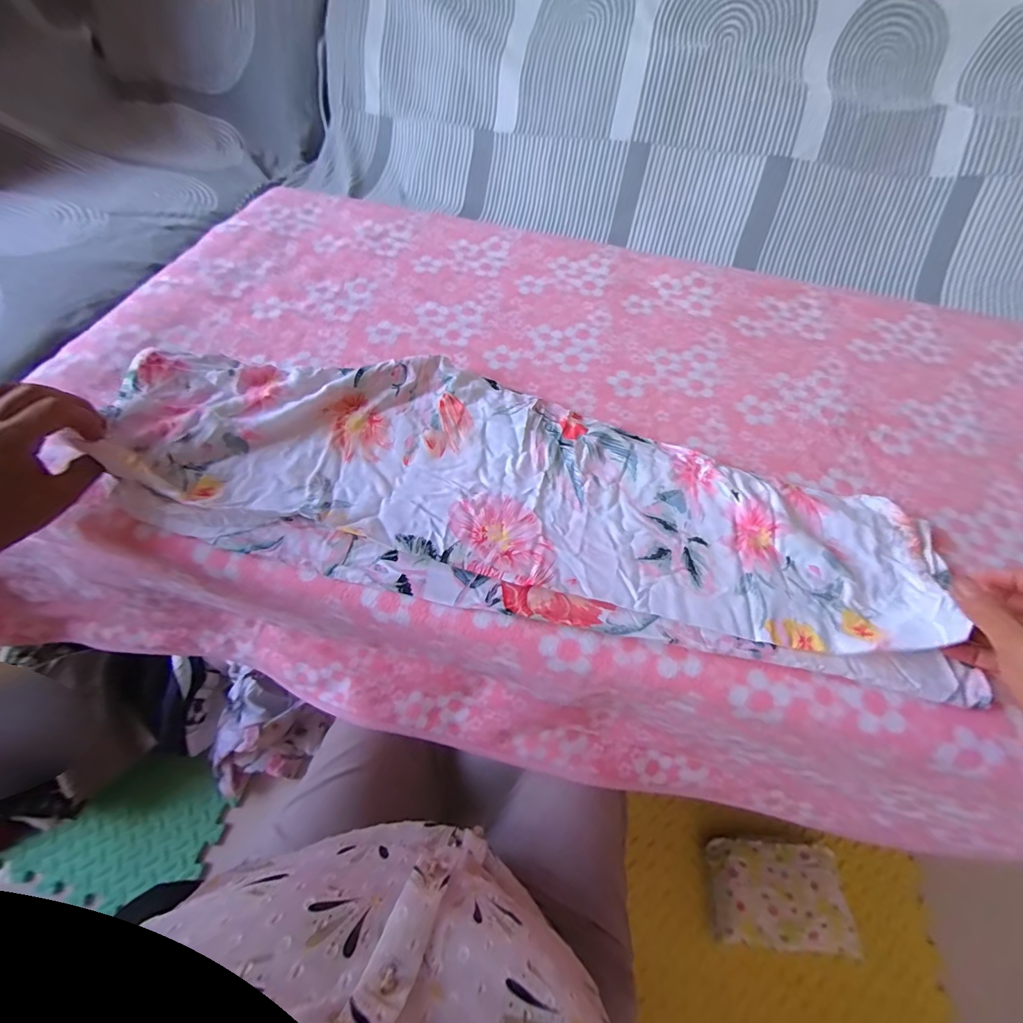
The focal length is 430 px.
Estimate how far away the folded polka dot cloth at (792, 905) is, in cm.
77.5
